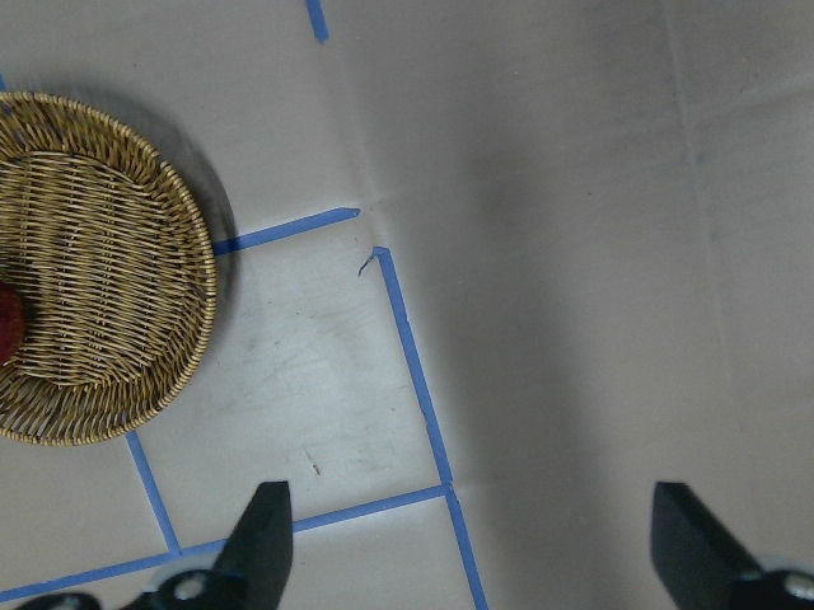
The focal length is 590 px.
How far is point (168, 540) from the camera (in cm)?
48.6
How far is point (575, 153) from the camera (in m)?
0.426
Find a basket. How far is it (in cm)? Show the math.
Pixel: (106, 248)
Edge pixels: (108, 116), (108, 437)
Apparent size = 437 - 116 = 321 px
Physical size ≈ 22.5 cm
Distance from the camera = focal length × physical size / apparent size = 590 × 22.5 / 321 = 41.4 cm
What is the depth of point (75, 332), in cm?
44.4
